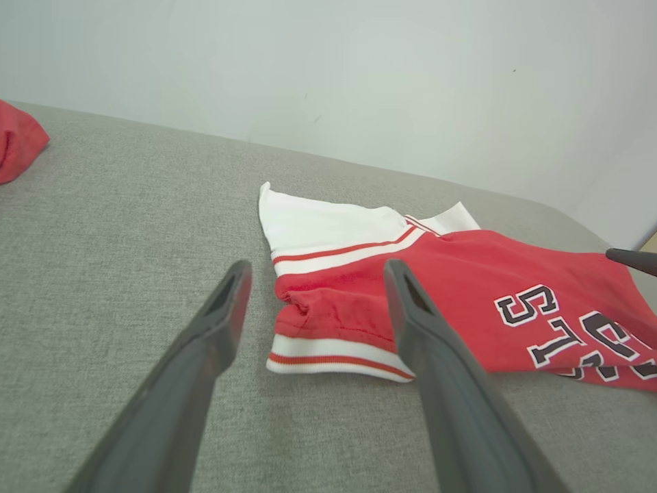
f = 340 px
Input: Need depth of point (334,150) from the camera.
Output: 27.0 in
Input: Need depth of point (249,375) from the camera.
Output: 6.3 in
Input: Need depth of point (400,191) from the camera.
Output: 16.2 in
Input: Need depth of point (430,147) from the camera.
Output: 29.1 in
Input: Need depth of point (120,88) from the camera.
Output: 20.9 in
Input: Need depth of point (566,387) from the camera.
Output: 9.1 in
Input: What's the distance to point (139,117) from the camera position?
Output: 22.0 in
